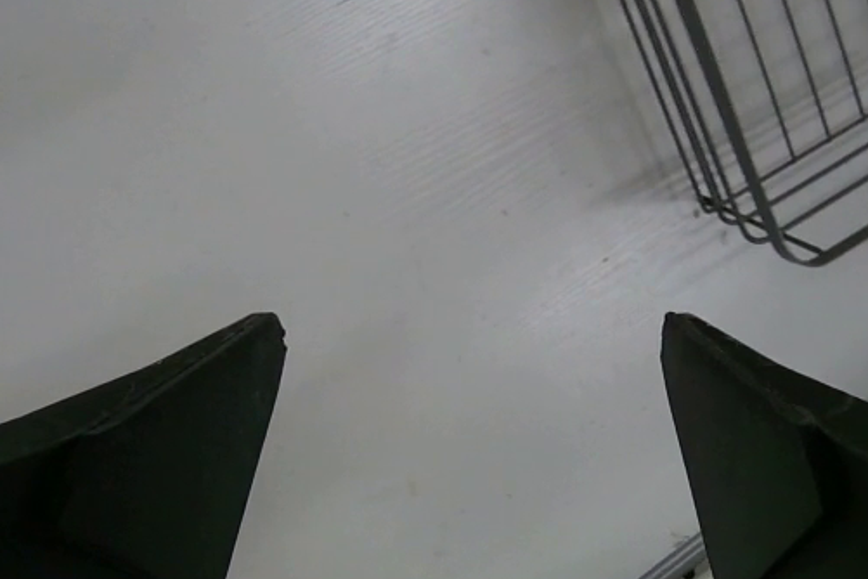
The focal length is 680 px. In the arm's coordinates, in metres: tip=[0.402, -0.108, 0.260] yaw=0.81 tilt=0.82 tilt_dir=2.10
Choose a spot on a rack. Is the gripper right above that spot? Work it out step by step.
Rack: pixel (841, 49)
Going straight down, the gripper lands at: (362, 237)
Gap right in the image ≈ 0.320 m
Gap up in the image ≈ 0.117 m
Image right, in the arm's axes = (cos(yaw), sin(yaw)) = (cos(0.81), sin(0.81)) = (0.689, 0.724)
Image up, in the arm's axes = (-sin(yaw), cos(yaw)) = (-0.724, 0.689)
Move = gap right * image right + gap up * image up = 0.320 * (0.689, 0.724) + 0.117 * (-0.724, 0.689) = (0.136, 0.312) m
Goal = tip + move = (0.402, -0.108) + (0.136, 0.312) = (0.538, 0.204) m
Distance to move = sqrt(0.136^2 + 0.312^2) = 0.340 m
Lined up (within 0.02 m)? 0.340 >= 0.02, so no
